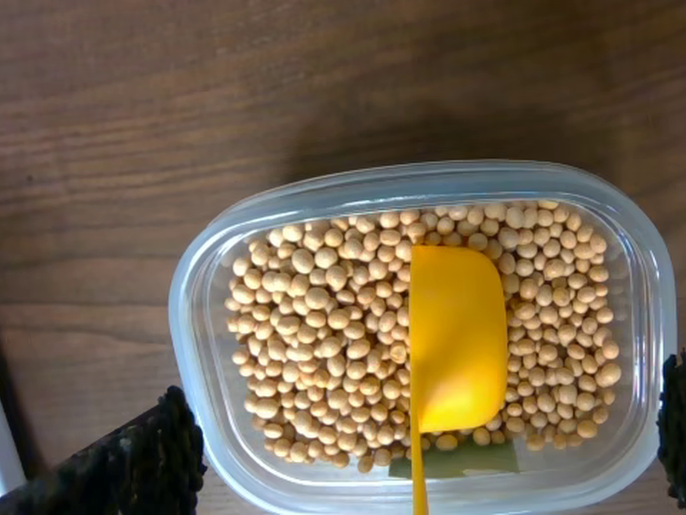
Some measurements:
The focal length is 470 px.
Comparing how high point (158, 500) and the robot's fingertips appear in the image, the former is lower.
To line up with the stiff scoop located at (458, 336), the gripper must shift right.
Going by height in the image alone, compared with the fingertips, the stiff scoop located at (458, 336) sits higher.
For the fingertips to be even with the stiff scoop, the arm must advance 5.2 cm.
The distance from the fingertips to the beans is 7.8 cm.
